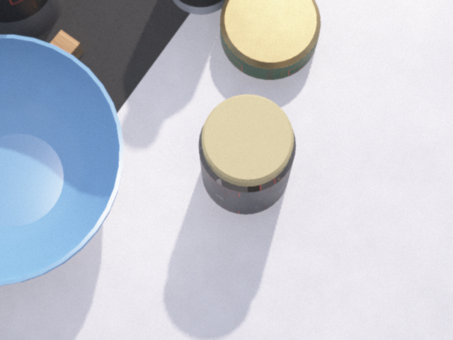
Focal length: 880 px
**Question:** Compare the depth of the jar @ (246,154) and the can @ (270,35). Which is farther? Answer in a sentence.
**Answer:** Of the jar @ (246,154) and the can @ (270,35), the one with the larger depth is the can.

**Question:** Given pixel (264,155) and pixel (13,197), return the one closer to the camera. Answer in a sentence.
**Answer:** Between pixel (13,197) and pixel (264,155), the nearer to the camera turns out to be pixel (264,155).

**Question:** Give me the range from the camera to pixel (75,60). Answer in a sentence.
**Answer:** Along the camera's viewing axis, pixel (75,60) is 685 millimetres out.

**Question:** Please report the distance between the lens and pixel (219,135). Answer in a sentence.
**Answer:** The picture puts pixel (219,135) at a depth of 641 millimetres.

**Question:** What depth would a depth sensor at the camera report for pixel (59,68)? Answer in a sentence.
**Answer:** Pixel (59,68) is at a depth of 710 millimetres.

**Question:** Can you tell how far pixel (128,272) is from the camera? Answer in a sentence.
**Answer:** The distance from the camera to pixel (128,272) is 722 millimetres.

